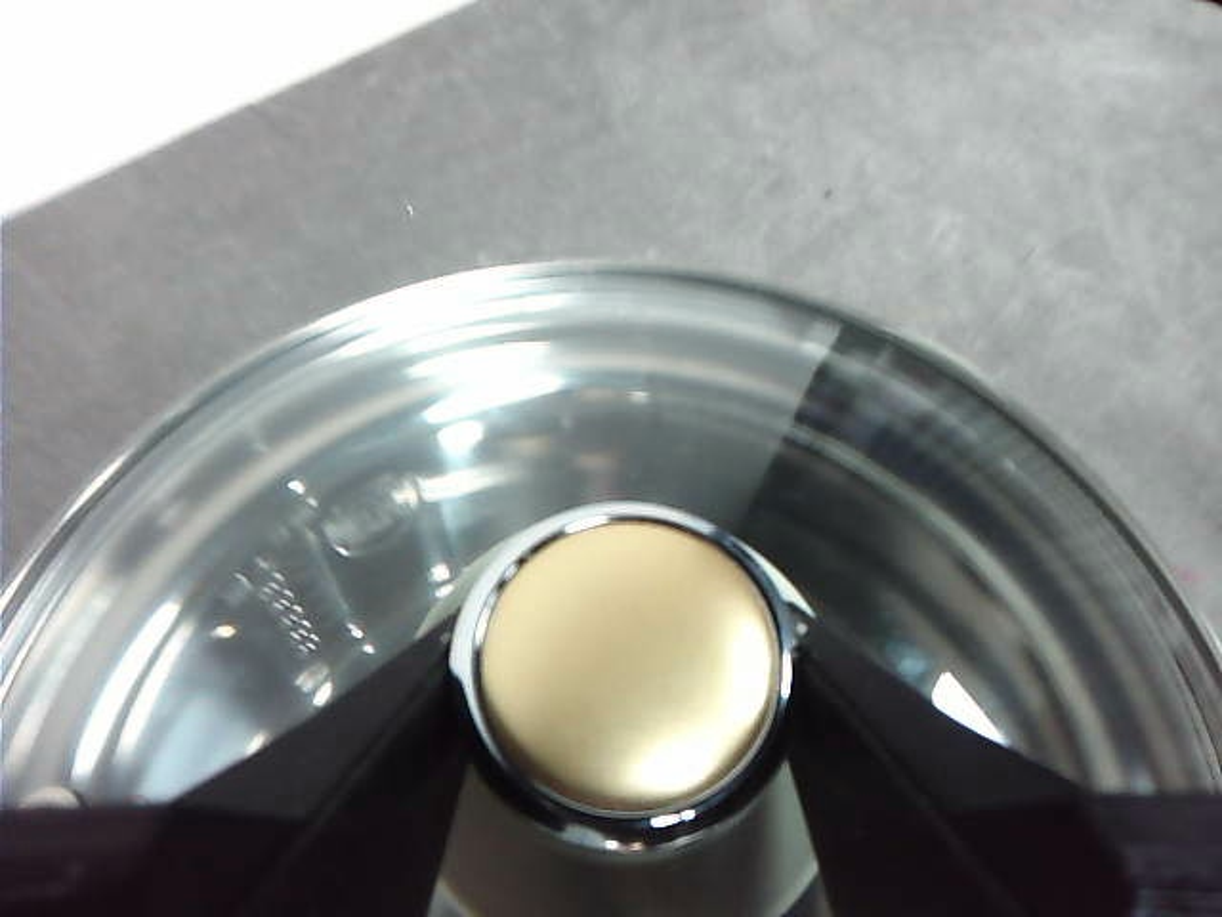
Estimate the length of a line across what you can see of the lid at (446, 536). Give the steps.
True span ≈ 22.0 cm
Opposite edges: (58, 529), (1146, 551)
Span in pixels = √((1146 - 58)² + (551 - 529)²) = 1088 px
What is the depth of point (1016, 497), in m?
0.188
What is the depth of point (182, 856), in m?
0.057
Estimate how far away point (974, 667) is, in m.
0.189
